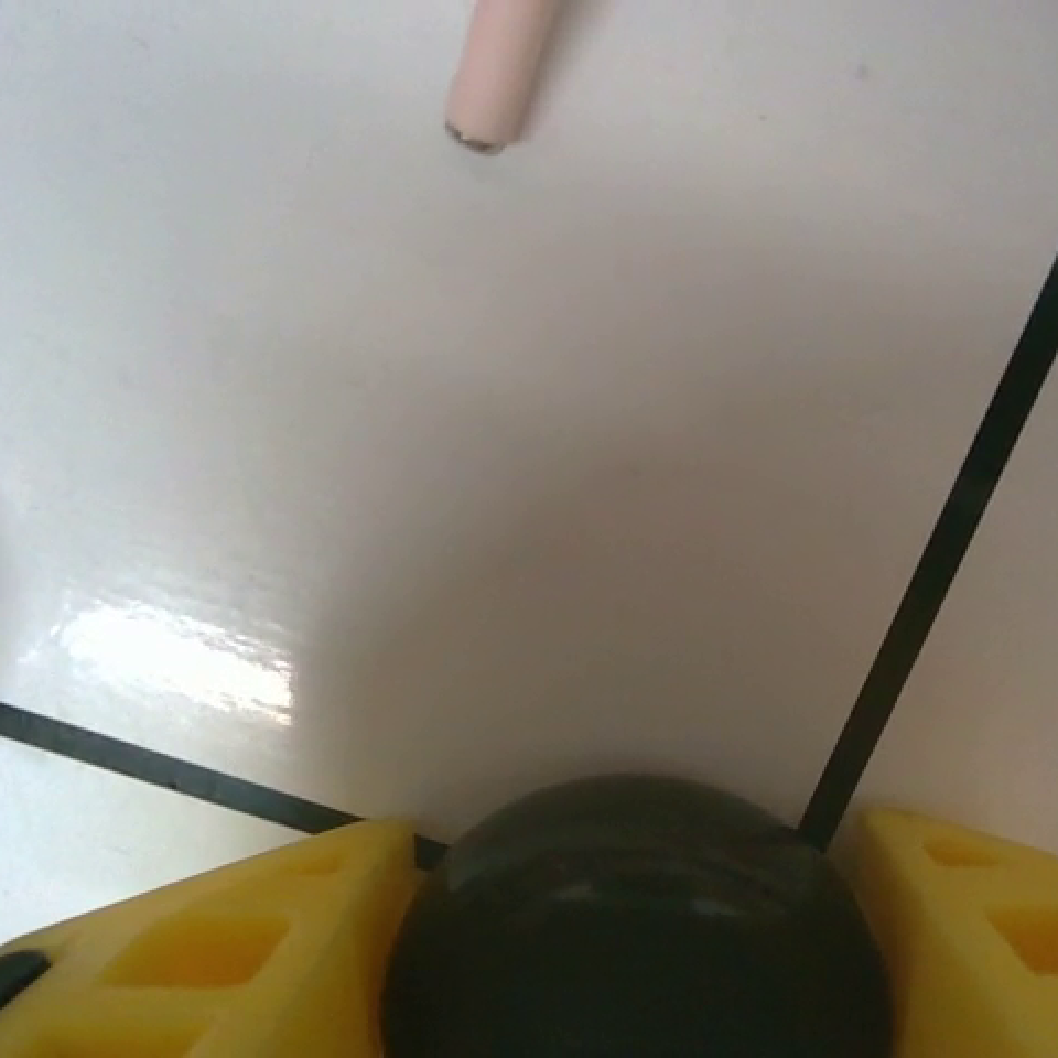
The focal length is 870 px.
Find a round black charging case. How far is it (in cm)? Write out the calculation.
Position in the image: (638, 948)
Edge pixels: (408, 916), (860, 916)
Size in pixels = 860 − 408 = 452 px
Real size ≈ 4.2 cm
Depth = focal length × real size ÷ size in pixels = 870 × 4.2 ÷ 452 = 8.1 cm
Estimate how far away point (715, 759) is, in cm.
9.1
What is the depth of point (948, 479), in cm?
8.2
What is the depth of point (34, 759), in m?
0.09
